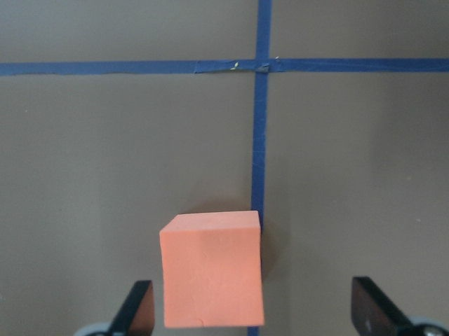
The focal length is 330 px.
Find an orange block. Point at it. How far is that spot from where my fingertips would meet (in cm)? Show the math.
Where the fingertips would meet: pixel (250, 286), depth ≈ 16.0 cm
Orange block: pixel (211, 250), depth ≈ 19.1 cm
Ahead = object depth - fingertip depth = 19.1 - 16.0 = 3.1 cm
Right of the fingertips ≈ -2.0 cm
Down from the fingertips ≈ -1.0 cm
Straight-line distance = sqrt(ahead^2 + right^2 + down^2) = sqrt(3.1^2 + (-2.0)^2 + (-1.0)^2) = 3.8 cm
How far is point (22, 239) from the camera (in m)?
0.262
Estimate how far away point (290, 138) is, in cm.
24.2
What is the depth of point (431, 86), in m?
0.234
